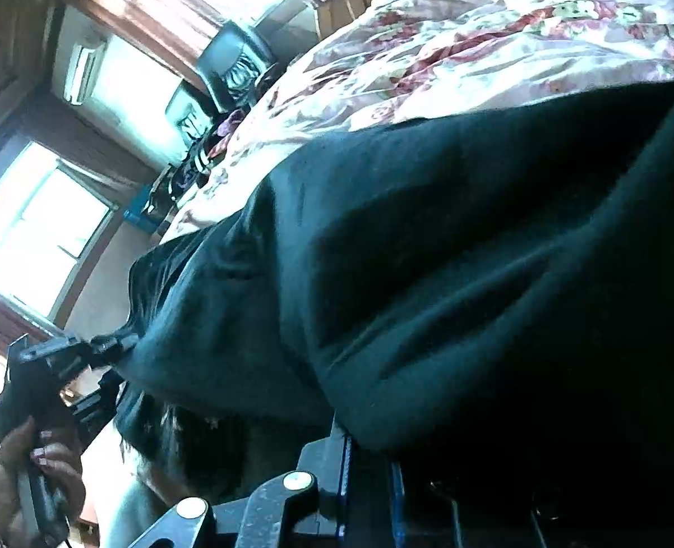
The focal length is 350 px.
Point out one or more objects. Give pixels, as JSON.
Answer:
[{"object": "bedspread", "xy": [482, 32]}, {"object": "wall air conditioner", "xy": [84, 65]}, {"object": "pants", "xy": [482, 267]}]

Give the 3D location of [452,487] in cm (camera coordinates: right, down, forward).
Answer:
(2.5, 4.6, 6.2)

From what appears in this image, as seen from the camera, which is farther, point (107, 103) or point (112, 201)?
point (112, 201)

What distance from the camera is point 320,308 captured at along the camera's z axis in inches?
3.96

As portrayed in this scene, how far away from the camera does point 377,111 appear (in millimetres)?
328

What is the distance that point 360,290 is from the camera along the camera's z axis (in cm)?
9.7

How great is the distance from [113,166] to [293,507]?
3800 mm

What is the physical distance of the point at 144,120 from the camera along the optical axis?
2531 millimetres

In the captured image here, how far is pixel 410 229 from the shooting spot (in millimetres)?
92

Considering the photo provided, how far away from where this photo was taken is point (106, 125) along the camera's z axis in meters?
2.677

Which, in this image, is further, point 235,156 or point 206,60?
point 206,60

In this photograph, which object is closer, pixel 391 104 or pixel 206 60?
pixel 391 104

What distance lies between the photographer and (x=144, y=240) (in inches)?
122.86

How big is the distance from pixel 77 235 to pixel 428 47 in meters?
3.596

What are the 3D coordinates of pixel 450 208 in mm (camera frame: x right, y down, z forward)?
(29, -18, 87)

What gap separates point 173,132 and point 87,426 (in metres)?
2.959

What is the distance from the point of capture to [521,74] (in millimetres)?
195

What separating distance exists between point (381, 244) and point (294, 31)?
2107mm
